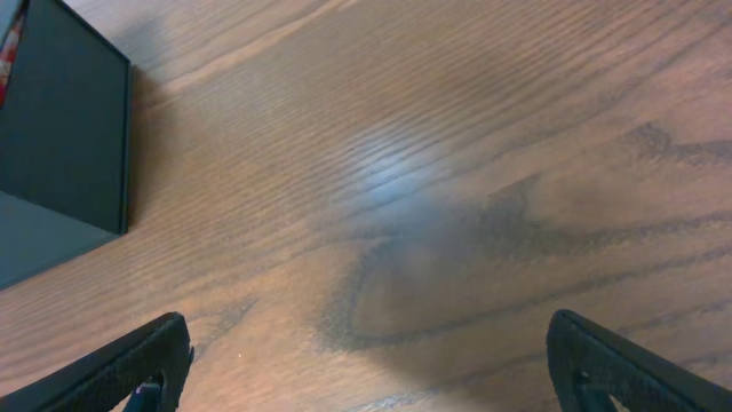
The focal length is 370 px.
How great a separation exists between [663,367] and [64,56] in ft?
1.150

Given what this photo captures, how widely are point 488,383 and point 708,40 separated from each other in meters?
0.194

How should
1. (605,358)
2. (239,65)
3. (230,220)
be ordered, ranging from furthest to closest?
(239,65) > (230,220) > (605,358)

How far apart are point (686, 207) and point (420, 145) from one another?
0.396ft

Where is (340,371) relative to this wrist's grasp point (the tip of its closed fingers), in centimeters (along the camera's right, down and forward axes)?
(-1.0, 4.2, 7.6)

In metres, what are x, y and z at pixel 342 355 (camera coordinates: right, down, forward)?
(-0.009, 0.071, 0.174)

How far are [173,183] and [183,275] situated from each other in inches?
2.71

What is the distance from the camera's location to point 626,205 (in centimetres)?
16.1

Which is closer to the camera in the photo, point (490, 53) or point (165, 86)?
point (490, 53)

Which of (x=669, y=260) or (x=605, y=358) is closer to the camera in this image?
(x=605, y=358)

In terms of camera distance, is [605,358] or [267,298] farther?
[267,298]

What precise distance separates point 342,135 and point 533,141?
10.6cm

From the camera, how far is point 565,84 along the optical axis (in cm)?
19.2

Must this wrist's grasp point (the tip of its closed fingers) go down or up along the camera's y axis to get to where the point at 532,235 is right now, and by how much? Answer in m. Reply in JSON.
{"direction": "up", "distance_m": 0.021}

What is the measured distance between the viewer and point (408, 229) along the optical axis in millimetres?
188

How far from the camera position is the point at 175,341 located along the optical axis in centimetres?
9.1

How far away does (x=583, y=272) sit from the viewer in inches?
6.16

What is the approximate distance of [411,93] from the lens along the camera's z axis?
22.1cm

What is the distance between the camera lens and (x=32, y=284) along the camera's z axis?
0.258 metres

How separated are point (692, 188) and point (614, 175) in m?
0.029

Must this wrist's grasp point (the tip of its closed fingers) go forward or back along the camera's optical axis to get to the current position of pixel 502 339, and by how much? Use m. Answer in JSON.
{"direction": "forward", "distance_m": 0.061}

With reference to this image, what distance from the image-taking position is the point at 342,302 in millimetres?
184

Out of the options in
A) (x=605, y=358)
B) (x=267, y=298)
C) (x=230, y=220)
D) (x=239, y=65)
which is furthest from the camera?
(x=239, y=65)

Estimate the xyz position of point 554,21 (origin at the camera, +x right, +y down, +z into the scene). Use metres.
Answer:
(0.109, -0.104, 0.210)

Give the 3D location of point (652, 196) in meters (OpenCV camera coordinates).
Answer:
(0.126, -0.004, 0.160)

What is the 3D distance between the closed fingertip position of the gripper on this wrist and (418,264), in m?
0.089

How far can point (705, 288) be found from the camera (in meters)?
0.142
